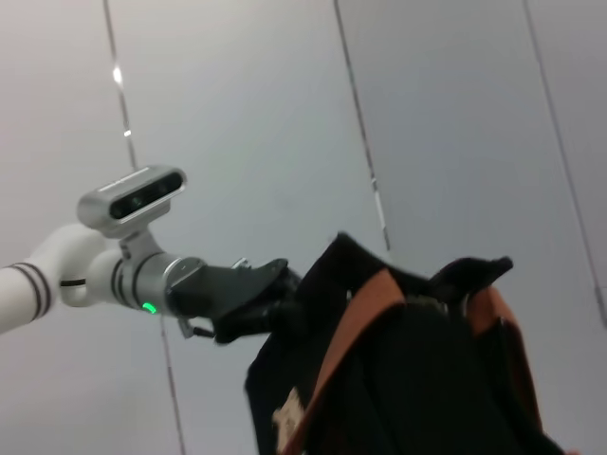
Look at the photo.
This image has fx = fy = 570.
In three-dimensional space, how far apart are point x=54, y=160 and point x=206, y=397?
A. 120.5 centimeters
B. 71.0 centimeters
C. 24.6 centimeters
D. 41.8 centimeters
D
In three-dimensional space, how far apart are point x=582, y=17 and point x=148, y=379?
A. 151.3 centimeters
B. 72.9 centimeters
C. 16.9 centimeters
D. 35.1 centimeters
B
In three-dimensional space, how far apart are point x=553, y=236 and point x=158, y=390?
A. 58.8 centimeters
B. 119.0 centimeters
A
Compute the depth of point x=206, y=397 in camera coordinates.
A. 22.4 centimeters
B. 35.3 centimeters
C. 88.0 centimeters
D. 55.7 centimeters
C
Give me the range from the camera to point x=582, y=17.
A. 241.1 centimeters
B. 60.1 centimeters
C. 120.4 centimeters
B
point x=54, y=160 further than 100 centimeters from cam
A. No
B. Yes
A
